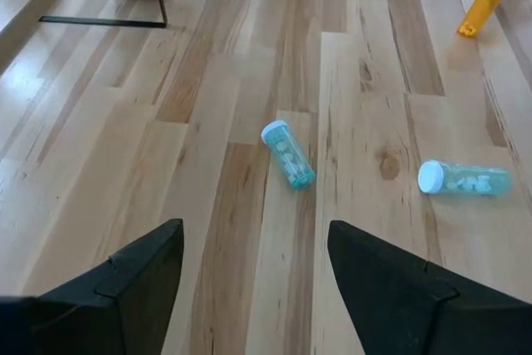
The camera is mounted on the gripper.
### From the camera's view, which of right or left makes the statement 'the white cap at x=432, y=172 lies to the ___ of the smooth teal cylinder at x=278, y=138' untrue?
Left.

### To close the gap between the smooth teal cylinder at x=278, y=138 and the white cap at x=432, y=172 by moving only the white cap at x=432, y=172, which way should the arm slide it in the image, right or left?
Left.

